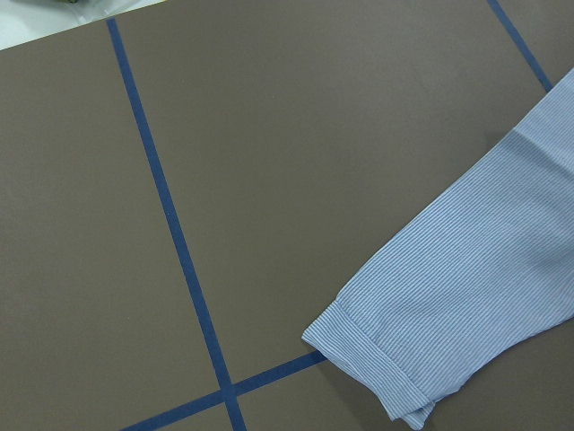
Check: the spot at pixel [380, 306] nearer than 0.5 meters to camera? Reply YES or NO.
YES

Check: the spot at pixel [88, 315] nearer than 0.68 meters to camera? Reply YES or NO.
YES

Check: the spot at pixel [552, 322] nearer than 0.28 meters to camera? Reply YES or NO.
NO

